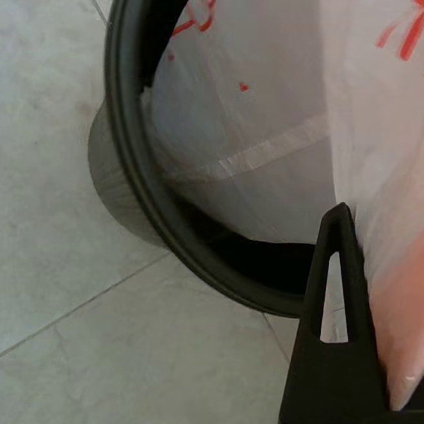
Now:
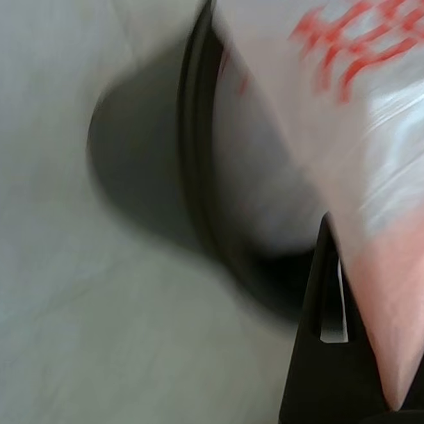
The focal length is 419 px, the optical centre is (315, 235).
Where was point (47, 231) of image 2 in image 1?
[56, 246]
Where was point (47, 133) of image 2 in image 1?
[48, 153]
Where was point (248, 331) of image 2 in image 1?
[268, 331]
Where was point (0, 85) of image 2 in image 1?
[1, 113]
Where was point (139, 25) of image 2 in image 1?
hidden
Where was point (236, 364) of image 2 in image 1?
[259, 365]
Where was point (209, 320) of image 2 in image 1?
[226, 323]
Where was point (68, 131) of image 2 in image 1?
[68, 149]
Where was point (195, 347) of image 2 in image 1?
[214, 350]
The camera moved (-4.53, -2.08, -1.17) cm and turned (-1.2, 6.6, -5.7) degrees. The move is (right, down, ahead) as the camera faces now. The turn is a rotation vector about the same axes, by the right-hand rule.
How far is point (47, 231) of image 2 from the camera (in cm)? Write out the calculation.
In image 1: (56, 246)
Lens distortion: small
Without the rotation = (56, 246) rotated by (1.2, -6.6, 5.7) degrees = (-16, 207)
Parallax in x = -16 - 47 = -63 px
Pixels from centre = -16 - 315 = -331 px
Depth = (focal length · move right - pixels from centre · move ahead) / parallax = (419 · (-4.53) - (-331) · (-1.17)) / (-63) = (-1898.07 - 387.27) / (-63) = -2285.34 / (-63) = 36.3 cm
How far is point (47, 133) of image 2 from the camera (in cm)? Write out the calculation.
In image 1: (48, 153)
Lens distortion: small
Without the rotation = (48, 153) rotated by (1.2, -6.6, 5.7) degrees = (-16, 105)
Parallax in x = -16 - 47 = -63 px
Pixels from centre = -16 - 315 = -331 px
Depth = (focal length · move right - pixels from centre · move ahead) / parallax = (419 · (-4.53) - (-331) · (-1.17)) / (-63) = (-1898.07 - 387.27) / (-63) = -2285.34 / (-63) = 36.3 cm
